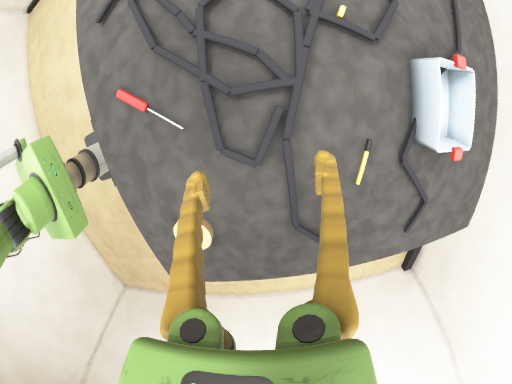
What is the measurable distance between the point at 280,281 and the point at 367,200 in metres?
1.57

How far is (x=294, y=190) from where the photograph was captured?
377mm

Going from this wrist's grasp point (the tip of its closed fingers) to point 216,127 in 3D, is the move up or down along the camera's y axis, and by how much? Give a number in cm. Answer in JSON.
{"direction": "up", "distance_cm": 9.6}

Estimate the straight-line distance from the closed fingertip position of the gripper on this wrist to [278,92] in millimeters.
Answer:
209

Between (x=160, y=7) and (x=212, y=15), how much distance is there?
11.7cm

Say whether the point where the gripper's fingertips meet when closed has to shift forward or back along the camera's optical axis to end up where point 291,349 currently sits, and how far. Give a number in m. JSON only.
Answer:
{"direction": "back", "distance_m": 0.142}

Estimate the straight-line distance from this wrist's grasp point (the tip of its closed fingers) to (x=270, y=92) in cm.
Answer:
20.7

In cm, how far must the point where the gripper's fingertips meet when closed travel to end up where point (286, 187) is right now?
23.2

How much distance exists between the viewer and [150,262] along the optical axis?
1719mm

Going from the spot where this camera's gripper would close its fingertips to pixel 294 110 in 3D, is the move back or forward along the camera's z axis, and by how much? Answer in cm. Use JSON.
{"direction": "forward", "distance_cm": 12.9}

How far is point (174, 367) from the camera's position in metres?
0.03

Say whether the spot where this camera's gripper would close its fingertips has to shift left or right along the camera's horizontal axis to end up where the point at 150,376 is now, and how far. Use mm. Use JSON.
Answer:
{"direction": "left", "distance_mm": 27}

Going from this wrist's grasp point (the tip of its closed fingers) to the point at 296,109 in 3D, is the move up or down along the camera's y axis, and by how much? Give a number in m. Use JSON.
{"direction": "up", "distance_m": 0.122}

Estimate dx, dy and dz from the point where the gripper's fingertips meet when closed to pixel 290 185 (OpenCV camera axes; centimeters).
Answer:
(6.3, 0.5, 19.9)

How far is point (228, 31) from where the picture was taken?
251 mm

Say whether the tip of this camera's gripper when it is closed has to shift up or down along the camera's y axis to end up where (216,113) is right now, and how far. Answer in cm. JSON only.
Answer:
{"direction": "up", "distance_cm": 12.1}

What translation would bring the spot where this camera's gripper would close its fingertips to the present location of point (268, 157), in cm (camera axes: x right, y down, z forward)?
(2.0, -4.9, 19.4)

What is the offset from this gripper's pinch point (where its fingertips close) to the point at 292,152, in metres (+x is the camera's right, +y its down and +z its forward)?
(0.066, -0.058, 0.187)

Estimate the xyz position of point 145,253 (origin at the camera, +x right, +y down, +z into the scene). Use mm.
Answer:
(-1111, 618, 1652)

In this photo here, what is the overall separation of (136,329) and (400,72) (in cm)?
274.7
